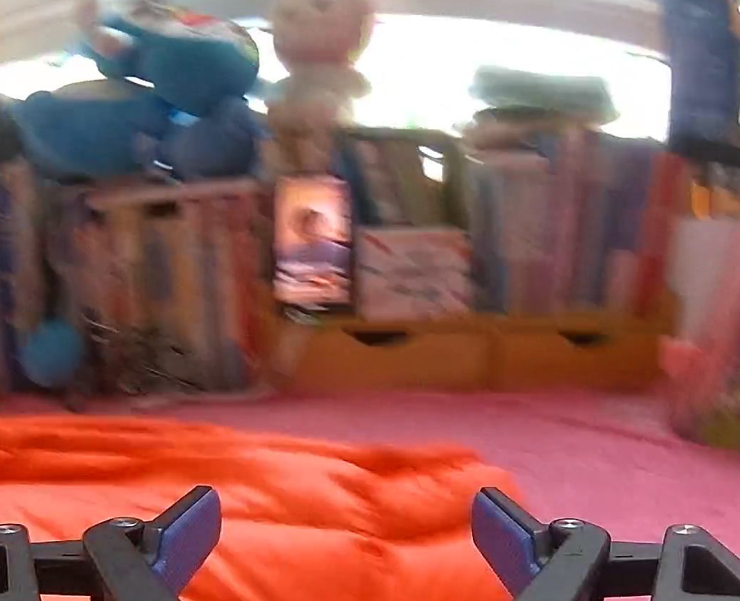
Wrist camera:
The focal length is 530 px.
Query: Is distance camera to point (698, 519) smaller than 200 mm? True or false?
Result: False
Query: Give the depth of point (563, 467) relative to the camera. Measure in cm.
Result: 41.4 cm
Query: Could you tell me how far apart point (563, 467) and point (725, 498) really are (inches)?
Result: 5.7 in
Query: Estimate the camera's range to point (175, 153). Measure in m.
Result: 0.571 m
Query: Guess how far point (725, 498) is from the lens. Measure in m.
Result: 0.342 m
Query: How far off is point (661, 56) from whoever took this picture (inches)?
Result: 27.3 in
